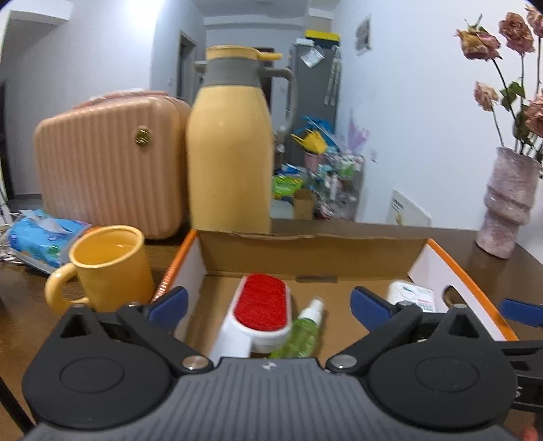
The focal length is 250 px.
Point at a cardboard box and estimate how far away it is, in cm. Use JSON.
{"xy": [304, 198], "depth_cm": 211.0}
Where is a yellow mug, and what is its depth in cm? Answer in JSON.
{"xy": [110, 277], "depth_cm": 22.2}
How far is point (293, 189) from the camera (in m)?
2.583
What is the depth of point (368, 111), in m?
1.747
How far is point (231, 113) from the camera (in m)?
0.324
